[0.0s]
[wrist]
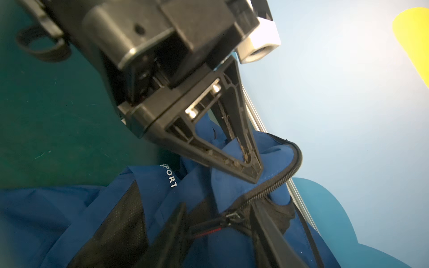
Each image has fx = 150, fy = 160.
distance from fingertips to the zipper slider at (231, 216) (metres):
0.021
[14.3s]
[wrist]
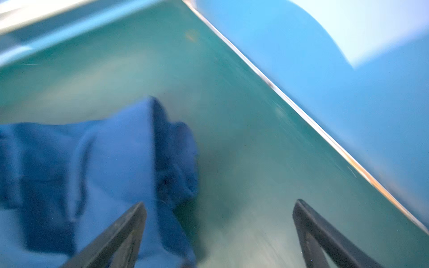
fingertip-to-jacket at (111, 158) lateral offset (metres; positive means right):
-0.101
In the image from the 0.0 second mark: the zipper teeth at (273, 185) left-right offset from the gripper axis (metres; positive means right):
0.045
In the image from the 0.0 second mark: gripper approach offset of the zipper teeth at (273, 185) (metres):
0.019
